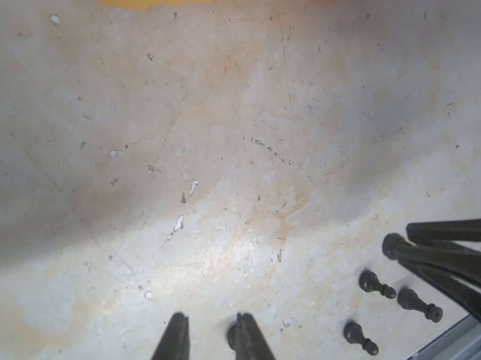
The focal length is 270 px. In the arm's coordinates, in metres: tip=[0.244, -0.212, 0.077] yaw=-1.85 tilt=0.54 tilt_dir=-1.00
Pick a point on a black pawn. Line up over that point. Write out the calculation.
Black pawn: pixel (353, 331)
Where the gripper would land: (161, 252)
Error right in the image ~ 0.150 m
Error up in the image ~ -0.079 m
Image right, in the arm's axes = (cos(yaw), sin(yaw)) = (cos(-1.85), sin(-1.85)) = (-0.276, -0.961)
Image up, in the arm's axes = (-sin(yaw), cos(yaw)) = (0.961, -0.276)
Move = error right * image right + error up * image up = 0.150 * (-0.276, -0.961) + (-0.079) * (0.961, -0.276) = (-0.117, -0.122) m
Target = tip + move = (0.244, -0.212) + (-0.117, -0.122) = (0.127, -0.334) m
Length of the move = sqrt((-0.117)**2 + (-0.122)**2) = 0.169 m
Lined up already (within 0.02 m)? 0.169 >= 0.02, so no
